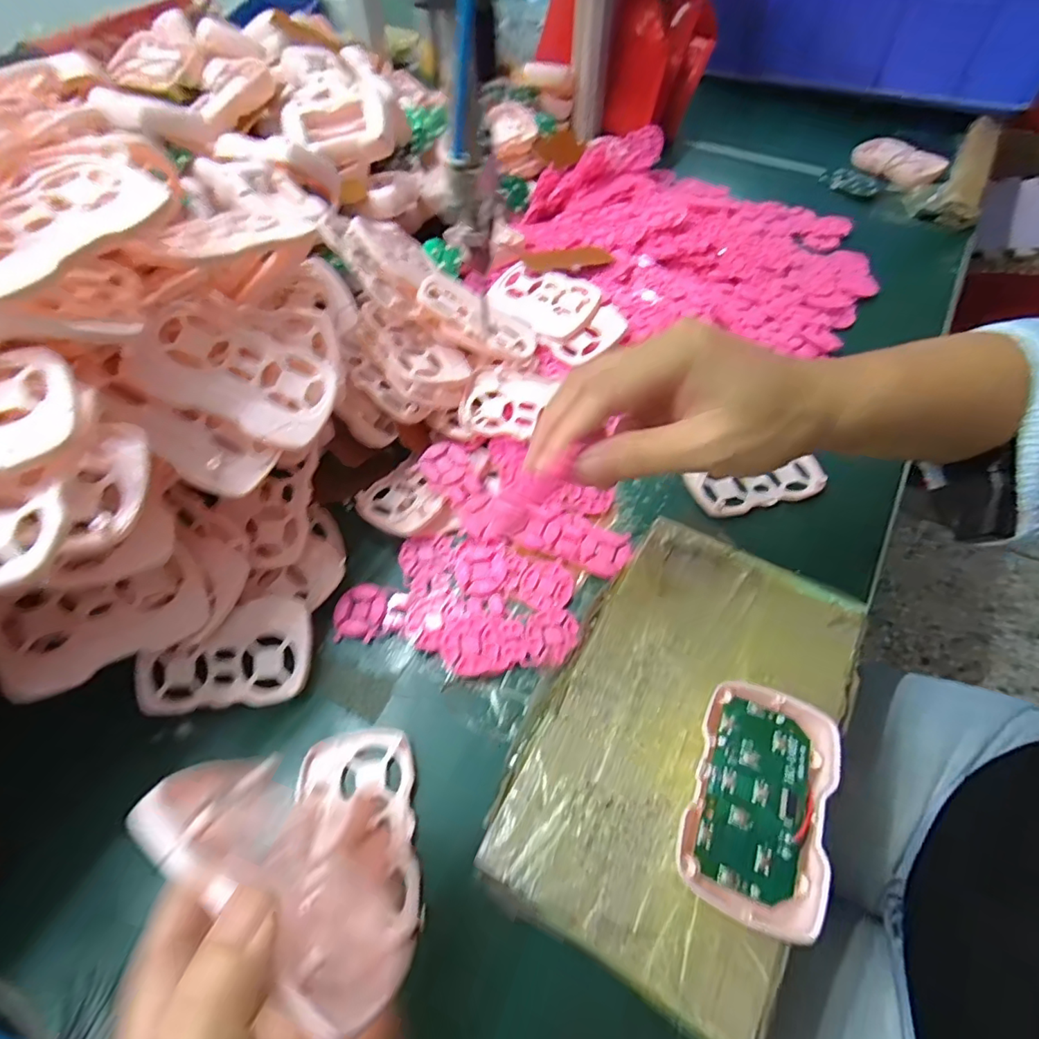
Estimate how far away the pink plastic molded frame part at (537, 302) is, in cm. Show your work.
Endpoints: (500, 275), (587, 325)
Actual size: about 7.7 cm
Size in the image = sqrt((587 - 500)^2 + (325 - 275)^2) = 100 px
Focal length: about 530 px
Distance = focal length * actual size / size in the image = 530 * 7.7 / 100 = 40.8 cm
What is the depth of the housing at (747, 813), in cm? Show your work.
Endpoints: (792, 697), (740, 924)
Actual size: about 9.9 cm
Size in the image = sqrt((792 - 740)^2 + (924 - 697)^2) = 233 px
Distance = focal length * actual size / size in the image = 530 * 9.9 / 233 = 22.5 cm
